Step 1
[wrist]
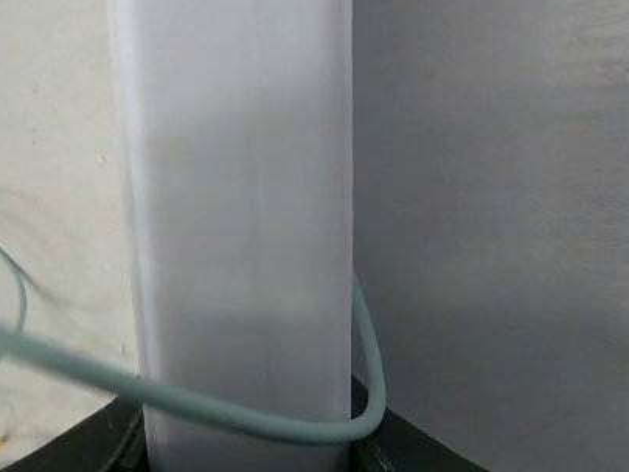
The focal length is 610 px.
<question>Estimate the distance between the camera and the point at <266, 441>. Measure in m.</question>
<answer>0.082 meters.</answer>
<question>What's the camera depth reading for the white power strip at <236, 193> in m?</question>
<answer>0.077 meters.</answer>
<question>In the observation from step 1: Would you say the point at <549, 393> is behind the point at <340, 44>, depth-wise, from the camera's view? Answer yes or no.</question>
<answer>Yes.</answer>
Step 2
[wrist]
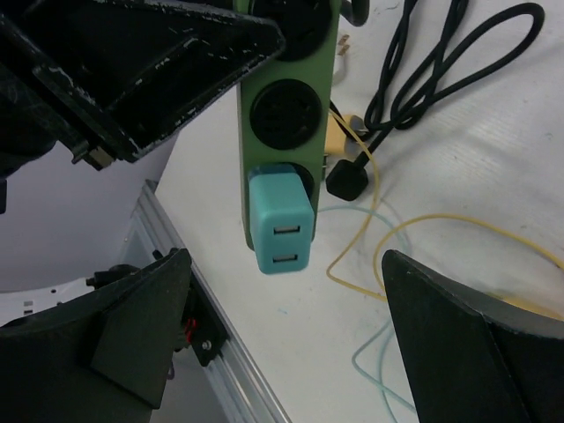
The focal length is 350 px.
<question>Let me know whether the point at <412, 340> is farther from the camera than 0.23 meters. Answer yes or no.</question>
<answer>No.</answer>
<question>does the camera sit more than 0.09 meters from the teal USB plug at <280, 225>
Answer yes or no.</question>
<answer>Yes.</answer>
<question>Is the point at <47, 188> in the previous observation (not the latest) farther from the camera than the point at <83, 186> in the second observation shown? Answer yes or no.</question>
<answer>No.</answer>
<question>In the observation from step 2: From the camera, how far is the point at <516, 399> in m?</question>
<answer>0.065 meters.</answer>
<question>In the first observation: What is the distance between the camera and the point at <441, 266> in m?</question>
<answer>0.137 meters.</answer>
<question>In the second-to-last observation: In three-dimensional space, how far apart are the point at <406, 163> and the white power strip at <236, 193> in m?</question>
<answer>0.068 meters.</answer>
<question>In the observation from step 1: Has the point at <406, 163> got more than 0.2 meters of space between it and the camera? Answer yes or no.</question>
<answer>No.</answer>
